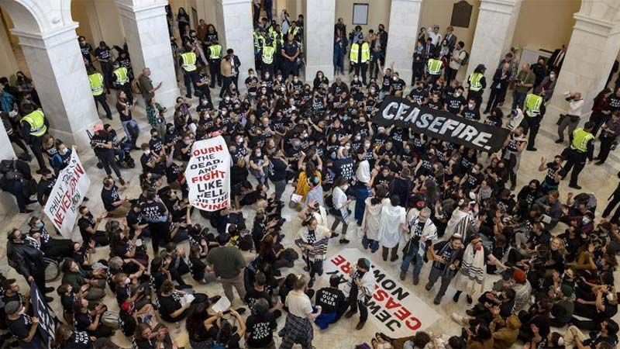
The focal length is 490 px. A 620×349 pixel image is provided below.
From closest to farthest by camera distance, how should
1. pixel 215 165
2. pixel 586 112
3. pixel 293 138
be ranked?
pixel 215 165, pixel 293 138, pixel 586 112

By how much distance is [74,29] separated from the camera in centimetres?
1169

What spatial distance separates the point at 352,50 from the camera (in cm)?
1559

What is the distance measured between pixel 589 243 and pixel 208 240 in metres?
6.31

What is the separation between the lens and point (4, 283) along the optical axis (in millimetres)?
6801

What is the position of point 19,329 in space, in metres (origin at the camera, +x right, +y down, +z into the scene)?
(-3.87, 2.06, 6.56)

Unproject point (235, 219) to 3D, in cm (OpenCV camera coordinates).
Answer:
(-136, 83, 895)

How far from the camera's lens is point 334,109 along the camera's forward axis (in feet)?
41.8

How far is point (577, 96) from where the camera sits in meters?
12.1

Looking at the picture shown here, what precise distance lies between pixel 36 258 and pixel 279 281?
394 centimetres

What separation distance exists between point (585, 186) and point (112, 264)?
1040cm

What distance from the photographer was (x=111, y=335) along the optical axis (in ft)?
24.7

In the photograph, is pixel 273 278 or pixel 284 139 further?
pixel 284 139

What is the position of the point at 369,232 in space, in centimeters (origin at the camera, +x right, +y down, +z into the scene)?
(107, 104, 887)

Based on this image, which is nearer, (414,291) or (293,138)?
(414,291)

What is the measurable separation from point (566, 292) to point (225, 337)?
498 centimetres

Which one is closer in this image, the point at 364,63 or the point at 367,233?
the point at 367,233

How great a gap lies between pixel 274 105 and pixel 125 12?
15.8ft

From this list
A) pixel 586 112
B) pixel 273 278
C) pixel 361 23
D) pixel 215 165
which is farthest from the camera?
pixel 361 23

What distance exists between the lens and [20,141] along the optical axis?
12.0m

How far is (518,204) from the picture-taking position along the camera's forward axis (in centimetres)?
942

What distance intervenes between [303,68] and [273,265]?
10.4 m

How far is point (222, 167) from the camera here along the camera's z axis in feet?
30.3
